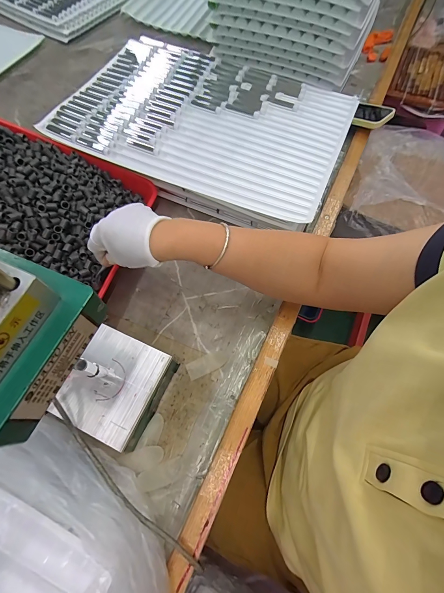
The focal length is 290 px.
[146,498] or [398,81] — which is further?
[398,81]

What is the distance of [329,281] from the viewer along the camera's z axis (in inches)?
13.35

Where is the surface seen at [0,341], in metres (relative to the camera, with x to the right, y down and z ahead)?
(-0.114, 0.023, 0.147)

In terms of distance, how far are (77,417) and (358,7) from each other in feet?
2.603

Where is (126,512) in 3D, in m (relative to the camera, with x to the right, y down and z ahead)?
(-0.100, 0.226, 0.300)

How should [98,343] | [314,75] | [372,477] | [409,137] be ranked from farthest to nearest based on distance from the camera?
[409,137] > [314,75] > [98,343] > [372,477]

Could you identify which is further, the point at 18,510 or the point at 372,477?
the point at 18,510

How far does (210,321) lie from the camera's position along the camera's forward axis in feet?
1.454

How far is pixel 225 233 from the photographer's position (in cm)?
34.9

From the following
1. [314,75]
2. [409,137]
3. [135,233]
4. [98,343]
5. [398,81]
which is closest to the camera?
[135,233]

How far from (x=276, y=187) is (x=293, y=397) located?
337mm

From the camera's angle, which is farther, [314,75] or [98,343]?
[314,75]

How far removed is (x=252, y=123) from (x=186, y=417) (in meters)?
0.504

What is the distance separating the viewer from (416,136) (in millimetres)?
890

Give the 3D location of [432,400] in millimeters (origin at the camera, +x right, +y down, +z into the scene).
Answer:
(141, 70, 192)

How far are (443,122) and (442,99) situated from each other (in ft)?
0.257

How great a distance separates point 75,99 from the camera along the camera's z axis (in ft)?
1.718

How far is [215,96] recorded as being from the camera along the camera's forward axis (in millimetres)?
543

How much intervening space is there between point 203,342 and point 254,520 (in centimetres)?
28.6

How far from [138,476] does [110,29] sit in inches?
41.12

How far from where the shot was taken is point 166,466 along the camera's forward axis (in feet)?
1.185

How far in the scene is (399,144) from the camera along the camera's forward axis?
895mm

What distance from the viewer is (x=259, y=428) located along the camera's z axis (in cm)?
54.7
